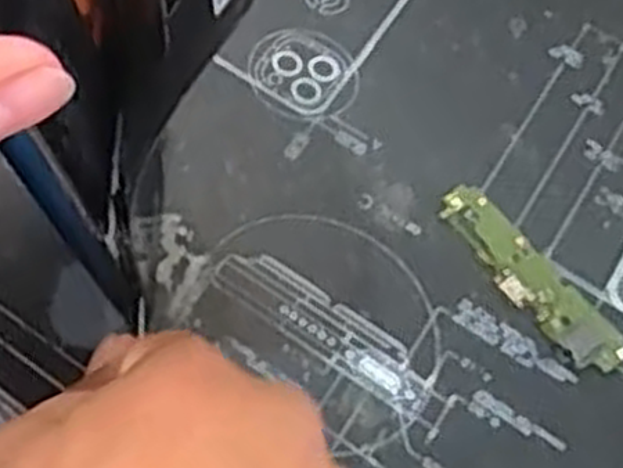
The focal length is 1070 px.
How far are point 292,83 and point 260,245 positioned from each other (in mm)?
60

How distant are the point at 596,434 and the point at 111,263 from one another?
0.144 m

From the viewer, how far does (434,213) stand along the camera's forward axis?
34.1 cm

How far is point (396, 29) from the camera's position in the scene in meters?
0.369

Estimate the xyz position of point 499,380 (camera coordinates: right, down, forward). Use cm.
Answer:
(5.2, 4.0, 32.3)

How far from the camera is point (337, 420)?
1.016 ft

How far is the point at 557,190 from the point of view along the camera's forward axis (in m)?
0.352

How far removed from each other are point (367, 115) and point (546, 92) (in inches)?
2.42

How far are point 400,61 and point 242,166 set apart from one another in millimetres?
69

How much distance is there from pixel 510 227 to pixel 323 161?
0.060 meters

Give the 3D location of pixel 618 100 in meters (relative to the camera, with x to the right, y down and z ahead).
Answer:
(0.100, -0.045, 0.371)

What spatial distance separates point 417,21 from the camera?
372 millimetres

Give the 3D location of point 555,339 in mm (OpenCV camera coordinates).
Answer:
(69, 29, 329)

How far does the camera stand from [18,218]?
31.6 centimetres

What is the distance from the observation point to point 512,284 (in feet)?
1.096

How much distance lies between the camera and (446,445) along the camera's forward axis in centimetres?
31.2

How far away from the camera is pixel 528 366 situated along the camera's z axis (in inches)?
12.82

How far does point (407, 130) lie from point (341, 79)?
0.028 m
